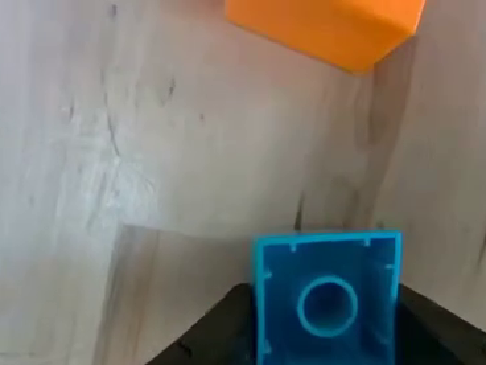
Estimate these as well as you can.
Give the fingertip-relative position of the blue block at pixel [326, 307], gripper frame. 1 millimeter left; 5 millimeters up; 8 millimeters back
